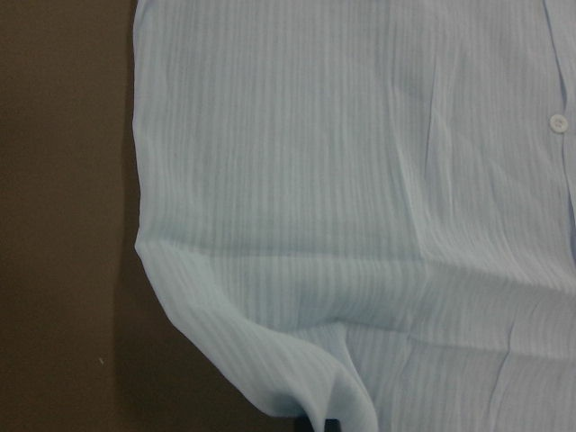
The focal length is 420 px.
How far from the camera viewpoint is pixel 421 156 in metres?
0.242

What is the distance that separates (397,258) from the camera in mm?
224

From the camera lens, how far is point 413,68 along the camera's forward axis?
25.3 centimetres

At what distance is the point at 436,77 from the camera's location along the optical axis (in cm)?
25.5

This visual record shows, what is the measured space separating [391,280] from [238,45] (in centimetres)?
15.3

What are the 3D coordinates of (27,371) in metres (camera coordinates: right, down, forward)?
(-0.113, 0.066, 0.180)

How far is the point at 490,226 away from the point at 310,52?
0.145m

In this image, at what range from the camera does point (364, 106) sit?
242mm

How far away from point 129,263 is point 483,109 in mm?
223

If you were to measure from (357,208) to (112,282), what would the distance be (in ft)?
0.421

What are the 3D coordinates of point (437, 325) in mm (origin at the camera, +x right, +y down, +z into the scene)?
(79, 56, 221)

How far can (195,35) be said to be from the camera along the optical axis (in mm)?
230

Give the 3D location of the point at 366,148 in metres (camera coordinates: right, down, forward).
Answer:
(0.044, -0.039, 0.236)

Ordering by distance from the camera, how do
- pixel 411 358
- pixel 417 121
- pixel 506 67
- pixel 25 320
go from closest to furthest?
pixel 25 320 < pixel 411 358 < pixel 417 121 < pixel 506 67

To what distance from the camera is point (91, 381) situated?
0.605 feet

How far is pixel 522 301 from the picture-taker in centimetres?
23.4

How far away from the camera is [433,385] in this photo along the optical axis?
0.702 ft

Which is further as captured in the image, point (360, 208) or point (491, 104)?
point (491, 104)

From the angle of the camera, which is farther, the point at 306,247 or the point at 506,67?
the point at 506,67

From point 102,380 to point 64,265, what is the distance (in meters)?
0.055

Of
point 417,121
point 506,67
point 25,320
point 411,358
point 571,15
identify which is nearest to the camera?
point 25,320

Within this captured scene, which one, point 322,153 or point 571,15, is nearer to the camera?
point 322,153

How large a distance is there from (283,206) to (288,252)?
2.4cm
